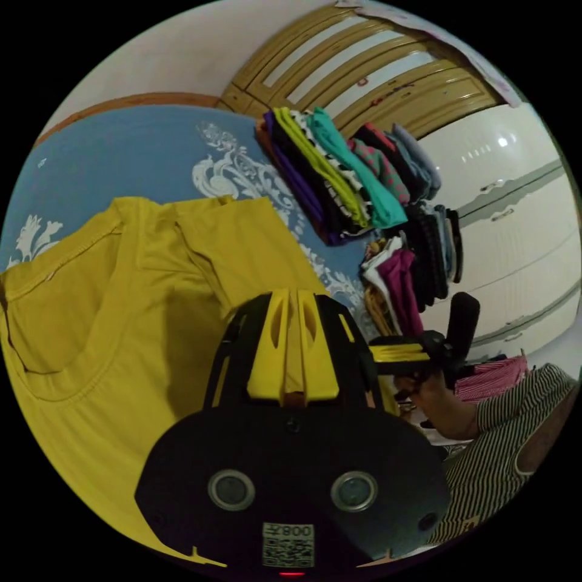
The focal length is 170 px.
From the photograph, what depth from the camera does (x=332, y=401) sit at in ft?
0.199

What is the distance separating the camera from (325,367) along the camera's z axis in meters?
0.071

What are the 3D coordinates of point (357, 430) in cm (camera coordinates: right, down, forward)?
(2.1, 4.5, 4.4)

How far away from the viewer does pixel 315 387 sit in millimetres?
64

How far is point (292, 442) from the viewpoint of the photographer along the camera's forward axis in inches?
1.65

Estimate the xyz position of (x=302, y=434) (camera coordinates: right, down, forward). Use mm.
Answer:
(3, 45, 44)

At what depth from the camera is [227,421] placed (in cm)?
4.6

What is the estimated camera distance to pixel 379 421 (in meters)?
0.046

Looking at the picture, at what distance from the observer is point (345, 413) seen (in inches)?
1.95

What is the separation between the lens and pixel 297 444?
42mm

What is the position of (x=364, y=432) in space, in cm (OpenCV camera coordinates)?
(2.3, 4.6, 4.3)

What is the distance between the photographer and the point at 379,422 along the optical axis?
4.5cm
